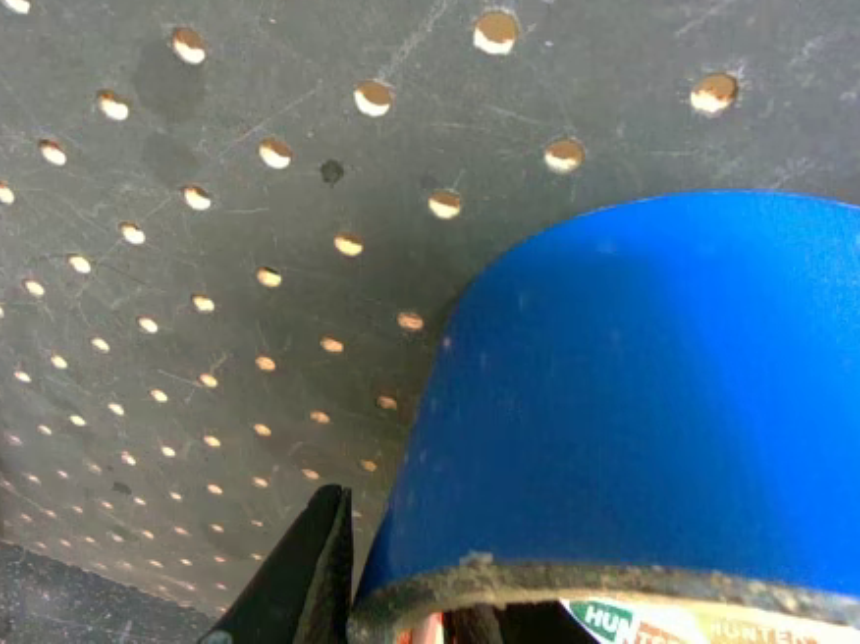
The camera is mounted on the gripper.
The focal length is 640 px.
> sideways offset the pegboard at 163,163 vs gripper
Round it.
4 centimetres left
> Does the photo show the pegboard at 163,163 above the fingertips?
yes
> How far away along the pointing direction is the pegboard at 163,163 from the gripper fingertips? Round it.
3 centimetres
